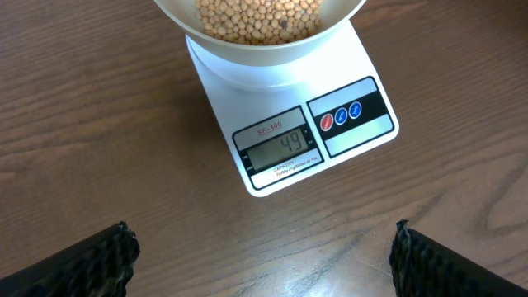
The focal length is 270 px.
The vertical component of the bowl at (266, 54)'s offset from the gripper axis, in the wrist image, is 5.1 centimeters up.
From where the picture was taken, the bowl is about 17.1 centimeters away.
Depth-wise, along the approach, the display lies in front of the fingers by 14.7 centimeters.
The gap from the gripper tips to the white scale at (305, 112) is around 16.6 centimeters.
The side offset from the fingertips to the display works out to 2.1 centimeters to the right.
